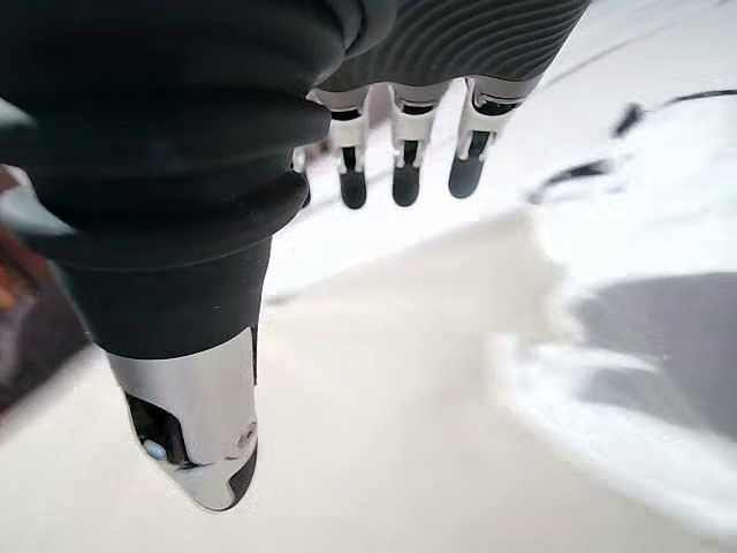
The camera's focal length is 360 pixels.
From the viewpoint of this shot, is the surface at [228, 245] under 2 inches away?
Options: No | Yes
Answer:
No
Could you estimate how far the surface at [419, 426] is from the camera?
Options: 13.0 inches | 8.7 inches | 5.9 inches | 3.9 inches
Answer:
8.7 inches
The surface at [554, 356] and the surface at [722, 460]: which is further from the camera?
Options: the surface at [722, 460] | the surface at [554, 356]
Answer:
the surface at [554, 356]
Which has the larger depth value, the surface at [698, 272] or the surface at [638, 453]?
Options: the surface at [698, 272] | the surface at [638, 453]
Answer:
the surface at [698, 272]
